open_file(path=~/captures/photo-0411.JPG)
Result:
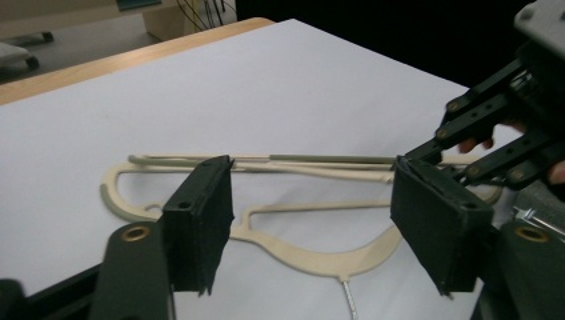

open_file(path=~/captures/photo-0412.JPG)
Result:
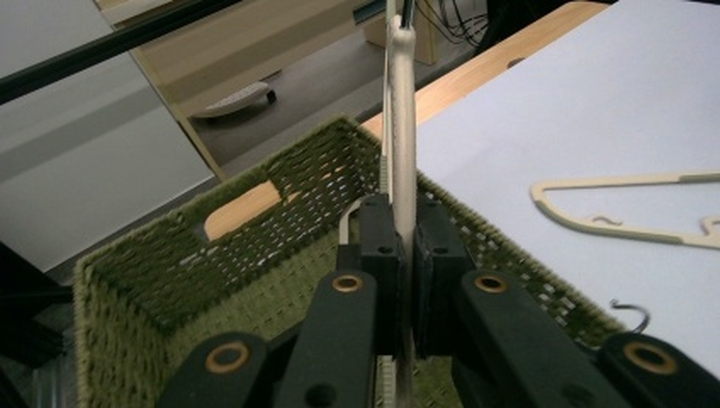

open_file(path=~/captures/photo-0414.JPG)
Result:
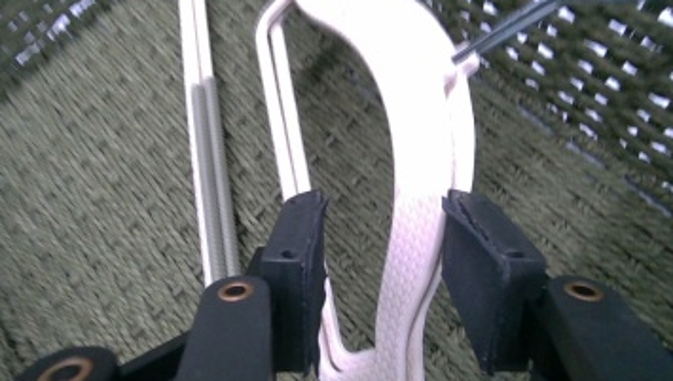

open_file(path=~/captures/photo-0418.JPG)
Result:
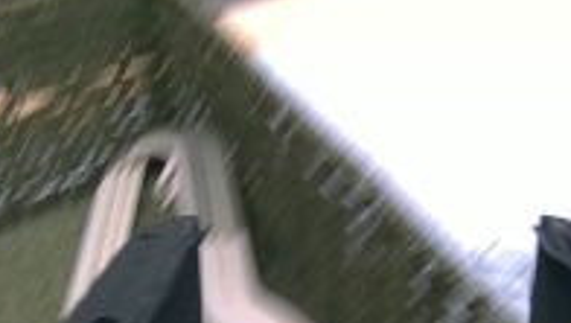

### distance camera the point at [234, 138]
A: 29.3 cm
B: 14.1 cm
A

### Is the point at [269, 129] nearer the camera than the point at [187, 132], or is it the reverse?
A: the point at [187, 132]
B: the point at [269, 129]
B

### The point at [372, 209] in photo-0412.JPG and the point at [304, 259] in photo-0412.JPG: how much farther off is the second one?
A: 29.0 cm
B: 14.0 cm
A

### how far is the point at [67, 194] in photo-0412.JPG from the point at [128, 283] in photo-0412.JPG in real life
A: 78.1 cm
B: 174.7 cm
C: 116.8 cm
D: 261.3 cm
C

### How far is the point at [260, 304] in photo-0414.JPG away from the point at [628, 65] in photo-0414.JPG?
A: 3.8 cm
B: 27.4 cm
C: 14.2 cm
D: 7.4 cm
C

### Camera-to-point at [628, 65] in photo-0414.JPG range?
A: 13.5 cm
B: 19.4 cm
A

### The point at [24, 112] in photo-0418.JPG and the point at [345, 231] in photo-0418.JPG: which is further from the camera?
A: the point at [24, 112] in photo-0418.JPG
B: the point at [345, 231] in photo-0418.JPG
A

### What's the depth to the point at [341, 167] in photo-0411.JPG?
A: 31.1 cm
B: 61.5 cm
A

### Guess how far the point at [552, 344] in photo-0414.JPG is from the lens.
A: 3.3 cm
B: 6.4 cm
B

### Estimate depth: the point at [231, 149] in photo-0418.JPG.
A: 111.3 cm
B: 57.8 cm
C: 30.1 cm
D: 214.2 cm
C

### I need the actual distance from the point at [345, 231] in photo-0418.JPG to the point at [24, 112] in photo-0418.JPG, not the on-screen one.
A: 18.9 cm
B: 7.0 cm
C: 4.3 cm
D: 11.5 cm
A

